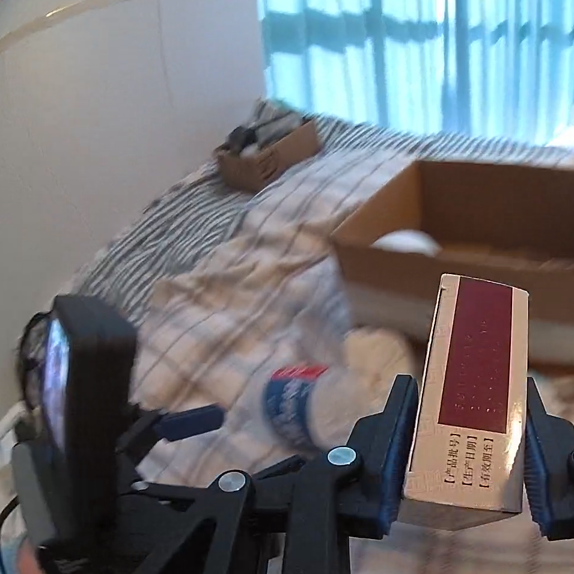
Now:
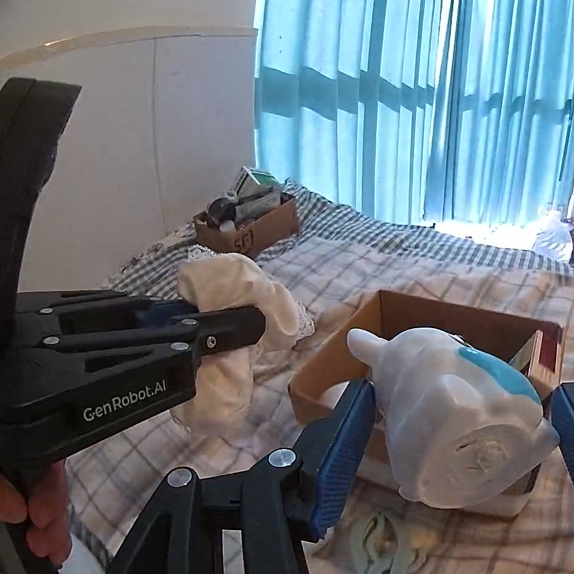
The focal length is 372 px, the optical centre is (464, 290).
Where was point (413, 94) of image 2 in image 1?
[418, 27]
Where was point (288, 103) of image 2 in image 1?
[296, 41]
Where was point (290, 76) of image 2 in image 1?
[296, 15]
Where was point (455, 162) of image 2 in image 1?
[467, 90]
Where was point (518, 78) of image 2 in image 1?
[523, 6]
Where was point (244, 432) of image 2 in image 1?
[281, 323]
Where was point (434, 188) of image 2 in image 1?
[449, 115]
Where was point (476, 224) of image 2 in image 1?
hidden
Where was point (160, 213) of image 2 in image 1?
[178, 154]
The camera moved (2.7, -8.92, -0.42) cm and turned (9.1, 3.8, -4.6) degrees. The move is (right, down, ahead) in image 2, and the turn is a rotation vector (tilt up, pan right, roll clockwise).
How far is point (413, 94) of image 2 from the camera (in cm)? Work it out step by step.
Match in image 1: (418, 27)
Lens distortion: too large to triangulate
Depth ≈ 180.0 cm
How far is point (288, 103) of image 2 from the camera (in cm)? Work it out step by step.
Match in image 1: (296, 41)
Lens distortion: too large to triangulate
Depth ≈ 101.6 cm
